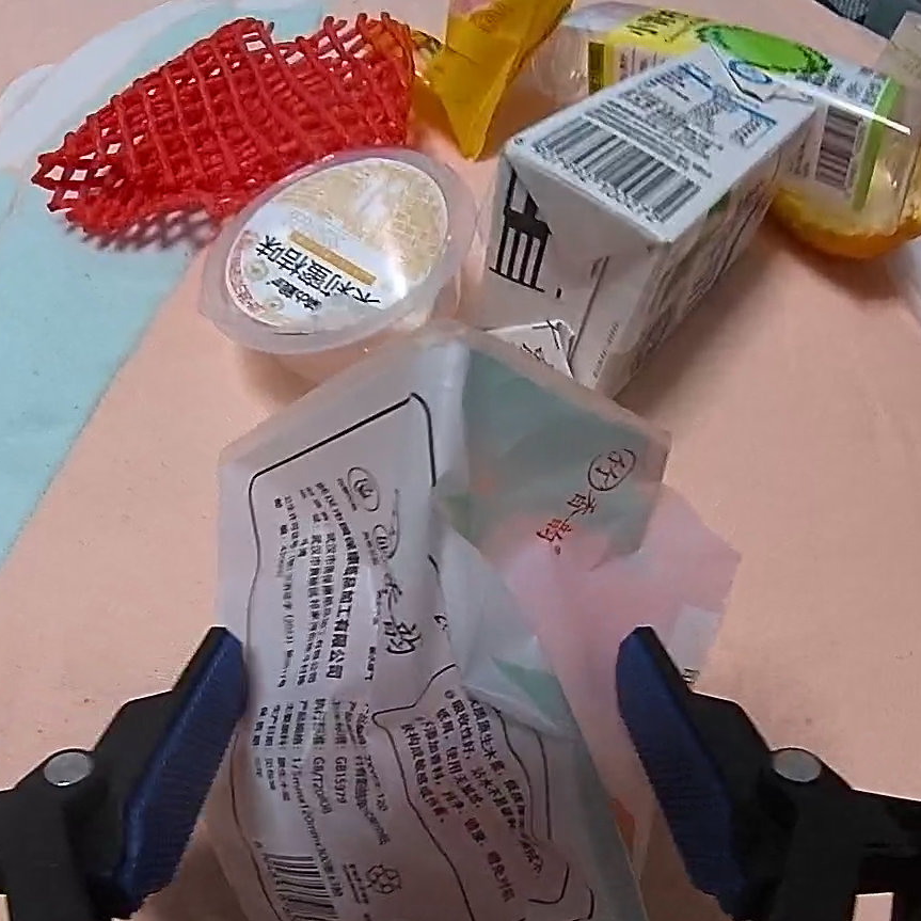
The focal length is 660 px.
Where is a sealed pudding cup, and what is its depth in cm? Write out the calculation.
Position in the image: (344, 250)
Edge pixels: (203, 313), (465, 207)
Apparent size = √((465 − 203)² + (313 − 207)²) = 283 px
Actual size ≈ 6.8 cm
Depth = focal length × actual size ÷ apparent size = 660 × 6.8 ÷ 283 = 15.9 cm
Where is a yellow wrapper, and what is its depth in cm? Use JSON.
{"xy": [504, 20], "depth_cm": 18.0}
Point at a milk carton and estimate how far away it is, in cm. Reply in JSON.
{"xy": [641, 212], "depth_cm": 11.4}
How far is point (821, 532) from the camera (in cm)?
15.7
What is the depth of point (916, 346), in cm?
19.2
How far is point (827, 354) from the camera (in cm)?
18.5
